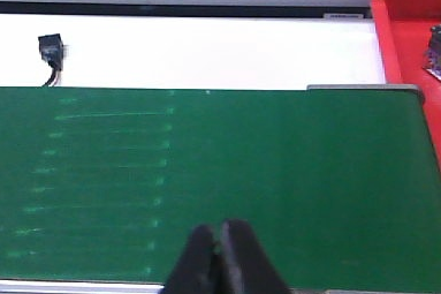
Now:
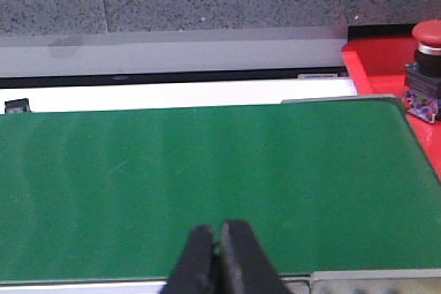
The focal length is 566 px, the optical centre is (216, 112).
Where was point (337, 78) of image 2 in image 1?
[362, 21]
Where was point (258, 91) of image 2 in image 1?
[283, 33]
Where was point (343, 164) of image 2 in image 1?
[360, 169]
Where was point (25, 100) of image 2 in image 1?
[58, 36]
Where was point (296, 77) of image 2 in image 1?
[322, 17]
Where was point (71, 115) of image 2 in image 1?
[110, 92]
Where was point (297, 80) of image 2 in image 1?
[323, 20]
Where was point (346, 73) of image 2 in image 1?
[371, 17]
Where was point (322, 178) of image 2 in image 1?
[341, 184]
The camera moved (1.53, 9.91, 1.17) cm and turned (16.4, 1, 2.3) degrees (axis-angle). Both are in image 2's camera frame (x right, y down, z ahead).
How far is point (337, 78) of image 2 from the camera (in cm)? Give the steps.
Same point in image 1: (362, 21)
Lens distortion: small
Corrected for the turn = (362, 21) rotated by (-16.4, -1, -2.3) degrees = (350, 179)
Disparity in y = 179 - 78 = 101 px
Pixels from centre = 179 - 112 = 67 px
Depth = (focal length · move down - pixels from centre · move ahead) / disparity = (566 · 9.91 - 67 · 1.17) / 101 = (5609.06 - 78.39) / 101 = 5530.67 / 101 = 54.8 cm
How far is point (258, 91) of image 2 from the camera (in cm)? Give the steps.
Same point in image 1: (283, 33)
Lens distortion: small
Corrected for the turn = (283, 33) rotated by (-16.4, -1, -2.3) degrees = (273, 194)
Disparity in y = 194 - 91 = 103 px
Pixels from centre = 194 - 112 = 82 px
Depth = (focal length · move down - pixels from centre · move ahead) / disparity = (566 · 9.91 - 82 · 1.17) / 103 = (5609.06 - 95.94) / 103 = 5513.12 / 103 = 53.5 cm
